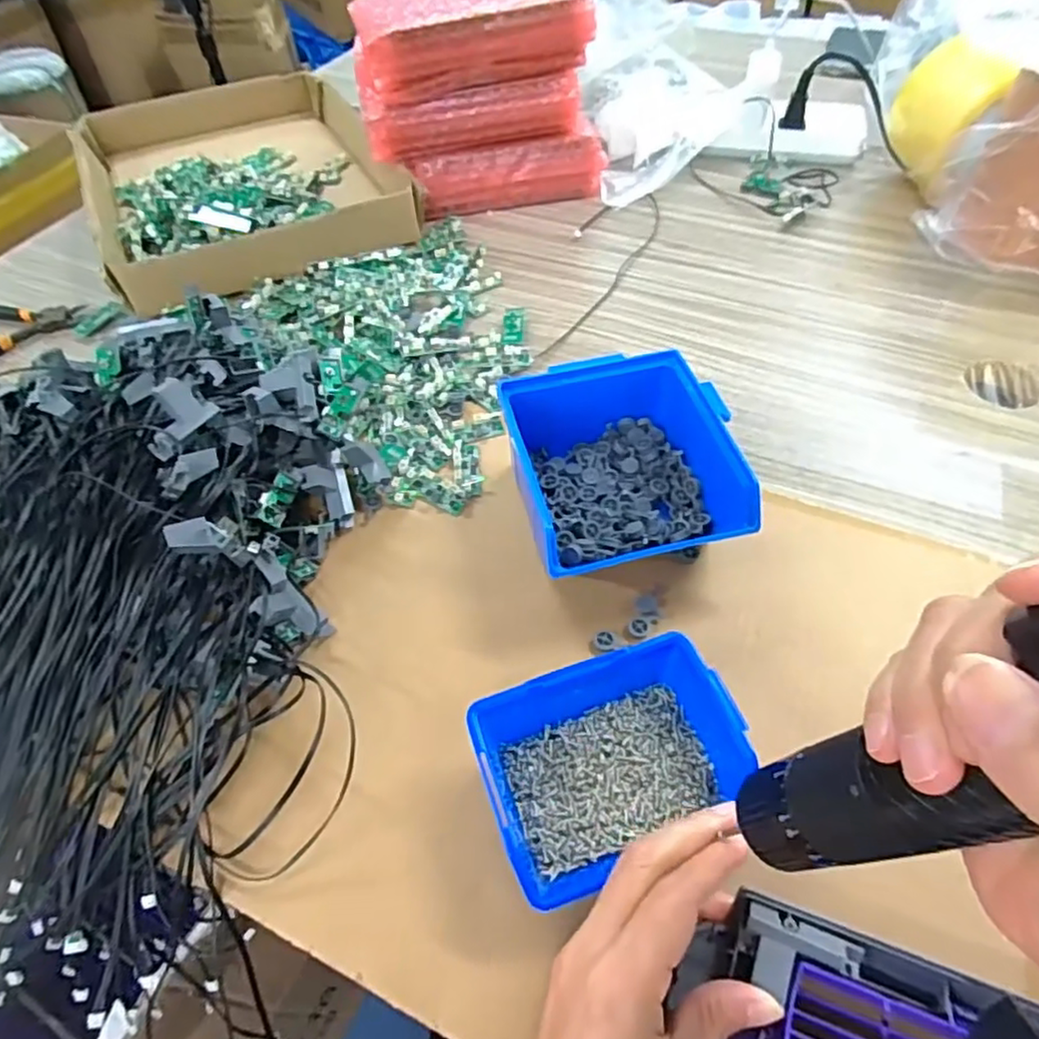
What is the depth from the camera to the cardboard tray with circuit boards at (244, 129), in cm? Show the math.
Edge pixels: (100, 261), (412, 180)
Real span parallel to the image plane ≈ 33.7 cm
Apparent span = √((412 − 100)² + (261 − 180)²) = 322 px
Focal length ≈ 650 px
Distance = focal length × real span ÷ apparent span = 650 × 33.7 ÷ 322 = 68.0 cm
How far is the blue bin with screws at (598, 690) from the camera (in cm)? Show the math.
Edge pixels: (493, 816), (744, 717)
Real span parallel to the image plane ≈ 12.1 cm
Apparent span = √((744 − 493)² + (816 − 717)²) = 270 px
Distance = focal length × real span ÷ apparent span = 650 × 12.1 ÷ 270 = 29.1 cm
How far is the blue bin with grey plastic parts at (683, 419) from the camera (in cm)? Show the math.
Edge pixels: (516, 482), (730, 432)
Real span parallel to the image plane ≈ 13.1 cm
Apparent span = √((730 − 516)² + (482 − 432)²) = 220 px
Distance = focal length × real span ÷ apparent span = 650 × 13.1 ÷ 220 = 38.7 cm
